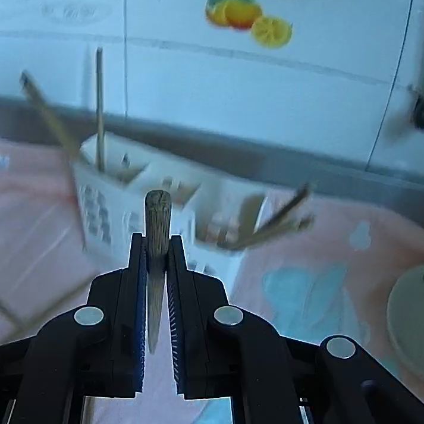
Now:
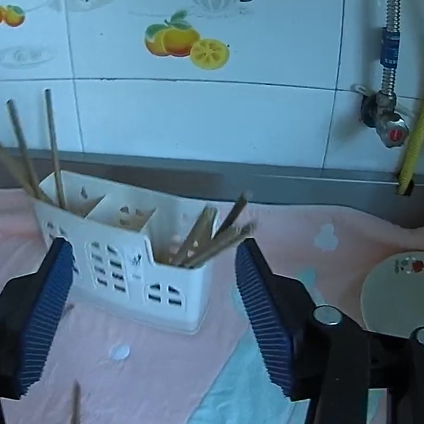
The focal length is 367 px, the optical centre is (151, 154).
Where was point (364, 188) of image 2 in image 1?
[405, 191]
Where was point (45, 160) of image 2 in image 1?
[88, 122]
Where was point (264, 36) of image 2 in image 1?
[329, 21]
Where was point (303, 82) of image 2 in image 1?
[361, 75]
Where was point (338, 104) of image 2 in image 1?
[392, 102]
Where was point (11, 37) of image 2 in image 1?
out of view
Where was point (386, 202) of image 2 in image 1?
out of view
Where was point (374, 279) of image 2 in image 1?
[402, 285]
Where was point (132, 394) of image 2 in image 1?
[151, 374]
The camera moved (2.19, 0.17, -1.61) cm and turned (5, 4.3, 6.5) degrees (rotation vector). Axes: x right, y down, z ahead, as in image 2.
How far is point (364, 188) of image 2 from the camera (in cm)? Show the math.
In image 1: (405, 191)
Lens distortion: too large to triangulate
Estimated depth ≈ 41.4 cm
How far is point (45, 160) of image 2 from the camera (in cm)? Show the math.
In image 1: (88, 122)
Lens distortion: small
Without the rotation = (88, 122) rotated by (-5, -4.3, -6.5) degrees = (58, 163)
Shift in x = 58 - 45 = 13 px
Pixels from centre = 58 - 151 = -93 px
Depth = (focal length × move right - pixels from centre × move ahead) / shift = (367 × 2.19 - (-93) × (-1.61)) / 13 = (803.73 - 149.73) / 13 = 654 / 13 = 50.3 cm
